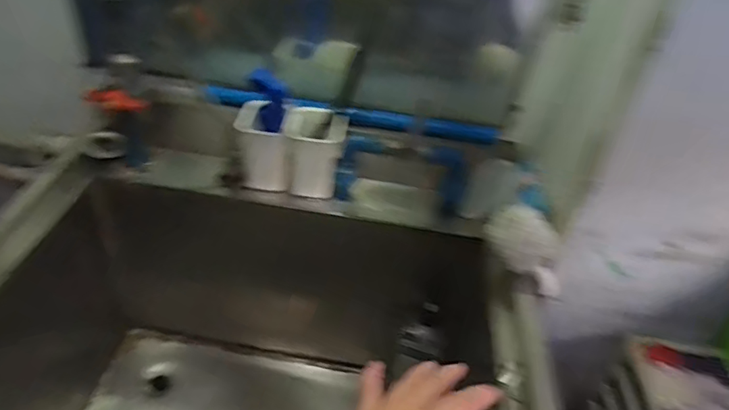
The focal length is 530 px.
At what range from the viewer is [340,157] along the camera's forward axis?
30.65 inches

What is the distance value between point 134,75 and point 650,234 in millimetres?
727

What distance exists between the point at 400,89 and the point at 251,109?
0.732ft

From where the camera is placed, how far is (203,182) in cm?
81.7

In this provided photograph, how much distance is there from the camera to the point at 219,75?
3.608 feet

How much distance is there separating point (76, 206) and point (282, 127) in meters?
0.322

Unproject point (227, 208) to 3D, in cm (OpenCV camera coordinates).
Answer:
(-27.8, 0.7, 105.7)

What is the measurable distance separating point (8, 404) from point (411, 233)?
0.846 m

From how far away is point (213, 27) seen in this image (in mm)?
1086

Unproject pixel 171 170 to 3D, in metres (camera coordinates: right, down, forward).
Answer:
(-0.294, -0.052, 0.787)

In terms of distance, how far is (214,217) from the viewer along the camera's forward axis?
3.413ft

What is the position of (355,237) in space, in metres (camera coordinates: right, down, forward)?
(-0.024, 0.075, 1.241)

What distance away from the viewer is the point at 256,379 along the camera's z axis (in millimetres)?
961

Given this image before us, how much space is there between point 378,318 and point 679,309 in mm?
705

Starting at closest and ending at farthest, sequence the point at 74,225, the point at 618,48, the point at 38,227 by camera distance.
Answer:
the point at 618,48, the point at 38,227, the point at 74,225

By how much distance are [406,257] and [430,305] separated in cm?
43.8

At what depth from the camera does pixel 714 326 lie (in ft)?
2.462

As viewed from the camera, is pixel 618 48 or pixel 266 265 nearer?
pixel 618 48

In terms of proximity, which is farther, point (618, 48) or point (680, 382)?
point (680, 382)

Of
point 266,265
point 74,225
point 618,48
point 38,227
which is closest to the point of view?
point 618,48

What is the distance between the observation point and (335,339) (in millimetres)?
1279

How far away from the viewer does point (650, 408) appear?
2.320ft

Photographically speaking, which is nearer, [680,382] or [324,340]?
[680,382]
